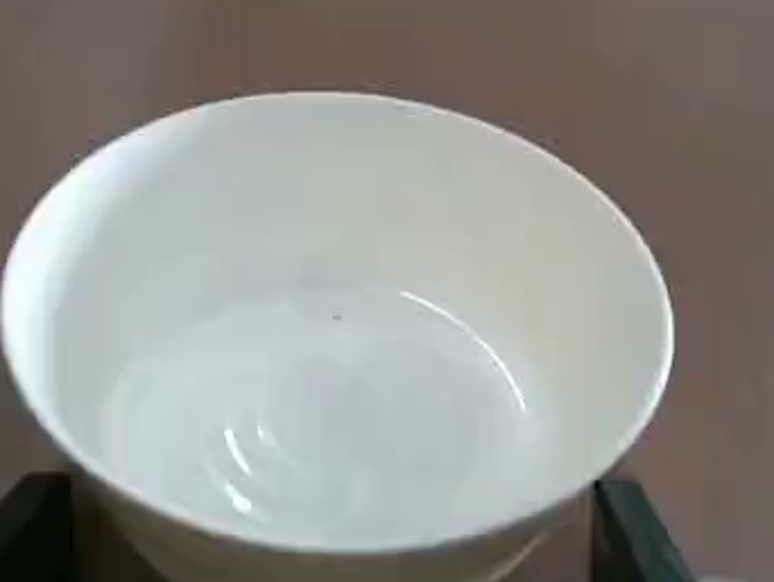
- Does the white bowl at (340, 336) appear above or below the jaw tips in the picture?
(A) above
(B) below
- (A) above
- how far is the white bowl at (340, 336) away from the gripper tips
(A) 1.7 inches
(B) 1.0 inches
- (A) 1.7 inches
